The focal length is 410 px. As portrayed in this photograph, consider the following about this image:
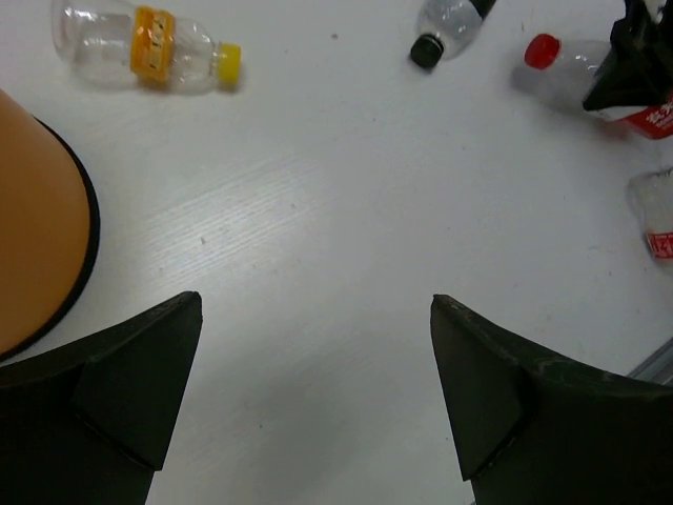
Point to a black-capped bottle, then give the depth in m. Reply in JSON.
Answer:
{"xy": [447, 24], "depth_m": 0.417}

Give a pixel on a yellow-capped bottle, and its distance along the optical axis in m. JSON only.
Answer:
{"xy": [147, 57], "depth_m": 0.342}

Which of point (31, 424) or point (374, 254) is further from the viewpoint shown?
point (374, 254)

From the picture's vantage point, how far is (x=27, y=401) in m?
0.07

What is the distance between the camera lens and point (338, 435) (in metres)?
0.38

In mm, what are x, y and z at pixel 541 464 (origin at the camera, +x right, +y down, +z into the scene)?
(37, 36, 71)

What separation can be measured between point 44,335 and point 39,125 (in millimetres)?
167

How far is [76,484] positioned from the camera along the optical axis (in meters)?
0.08

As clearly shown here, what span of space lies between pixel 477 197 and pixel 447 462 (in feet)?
0.89

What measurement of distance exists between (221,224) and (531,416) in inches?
13.33

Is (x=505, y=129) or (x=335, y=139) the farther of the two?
(x=505, y=129)

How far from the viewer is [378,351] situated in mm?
399

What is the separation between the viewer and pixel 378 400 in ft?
1.29

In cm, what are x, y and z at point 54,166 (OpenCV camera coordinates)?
(-19.5, -6.4, 29.1)

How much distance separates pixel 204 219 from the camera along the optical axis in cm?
37.6

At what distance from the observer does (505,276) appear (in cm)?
43.9

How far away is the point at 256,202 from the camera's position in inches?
15.29

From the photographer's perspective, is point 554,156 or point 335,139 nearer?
point 335,139
